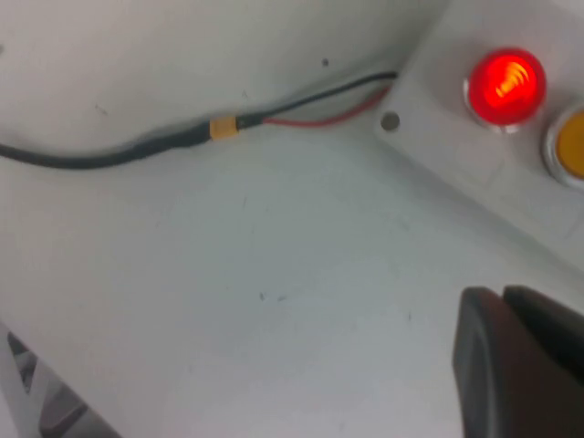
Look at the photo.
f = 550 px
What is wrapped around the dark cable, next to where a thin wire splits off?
A small orange band
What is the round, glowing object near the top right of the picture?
A lit red button
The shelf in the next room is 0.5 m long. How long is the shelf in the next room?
The shelf in the next room is 0.5 m long.
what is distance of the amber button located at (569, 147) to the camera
0.195 metres.
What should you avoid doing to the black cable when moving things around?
Pulling hard on it
